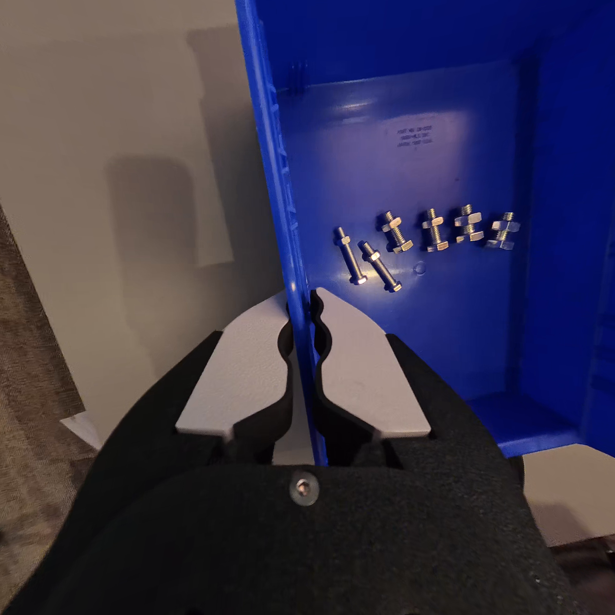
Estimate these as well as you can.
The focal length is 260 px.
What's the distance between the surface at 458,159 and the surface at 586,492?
~38.6 cm.
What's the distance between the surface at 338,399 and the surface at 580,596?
~50.8 cm.
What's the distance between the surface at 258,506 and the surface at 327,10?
~19.1 cm.
